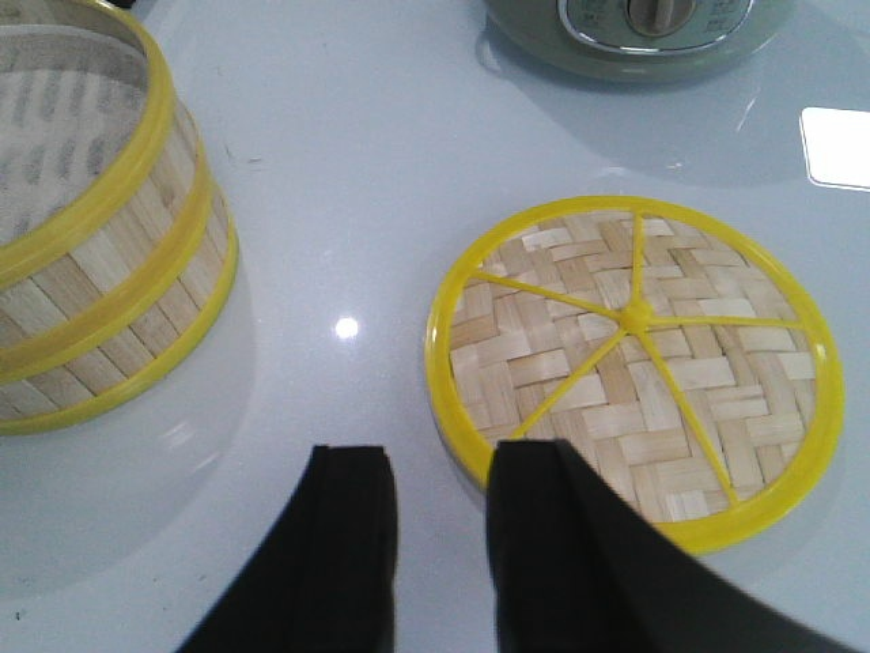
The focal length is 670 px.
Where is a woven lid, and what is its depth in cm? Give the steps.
Position in the image: (623, 327)
Opposite edges: (435, 300), (839, 425)
Span in the image = sqrt((839 - 435)**2 + (425 - 300)**2) = 423 px
Physical span ~ 21.7 cm
Distance from the camera = focal length * physical span / span in the image = 670 * 21.7 / 423 = 34.4 cm
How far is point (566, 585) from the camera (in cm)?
8.1
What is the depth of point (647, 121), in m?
0.49
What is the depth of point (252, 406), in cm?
37.5
